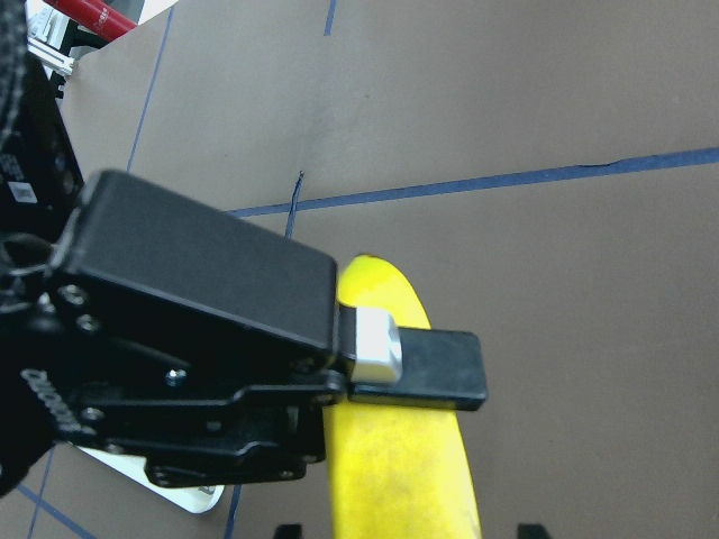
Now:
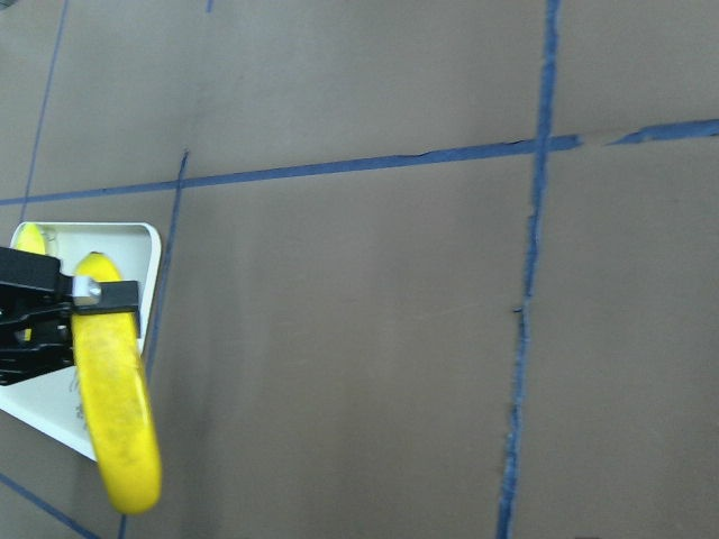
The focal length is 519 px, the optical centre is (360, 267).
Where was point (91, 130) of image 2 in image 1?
[189, 157]
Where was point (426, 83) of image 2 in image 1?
[609, 87]
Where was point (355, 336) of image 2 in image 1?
[529, 373]
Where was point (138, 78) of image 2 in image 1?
[244, 103]
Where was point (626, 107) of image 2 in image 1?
out of view
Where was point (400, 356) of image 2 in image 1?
[596, 398]
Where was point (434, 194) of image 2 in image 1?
[631, 207]
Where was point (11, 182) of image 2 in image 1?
hidden
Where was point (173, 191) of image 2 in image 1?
[285, 214]
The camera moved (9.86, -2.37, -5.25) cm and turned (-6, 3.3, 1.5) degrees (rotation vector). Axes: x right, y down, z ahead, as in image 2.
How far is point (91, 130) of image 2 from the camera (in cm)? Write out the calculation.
Match in image 1: (189, 157)
Lens distortion: small
Without the rotation = (189, 157) rotated by (6, -3.3, -1.5) degrees = (146, 101)
Parallax in x = 146 − 91 = 55 px
Pixels from centre = 146 − 360 = -214 px
Depth = (focal length × move right − pixels from centre × move ahead) ÷ parallax = (519 × 9.86 − (-214) × (-5.25)) ÷ 55 = (5117.34 − 1123.5) ÷ 55 = 3993.84 ÷ 55 = 72.6 cm
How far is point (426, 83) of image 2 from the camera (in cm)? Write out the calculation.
Match in image 1: (609, 87)
Lens distortion: small
Without the rotation = (609, 87) rotated by (6, -3.3, -1.5) degrees = (577, 23)
Parallax in x = 577 − 426 = 151 px
Pixels from centre = 577 − 360 = 217 px
Depth = (focal length × move right − pixels from centre × move ahead) ÷ parallax = (519 × 9.86 − 217 × (-5.25)) ÷ 151 = (5117.34 − (-1139.25)) ÷ 151 = 6256.59 ÷ 151 = 41.4 cm
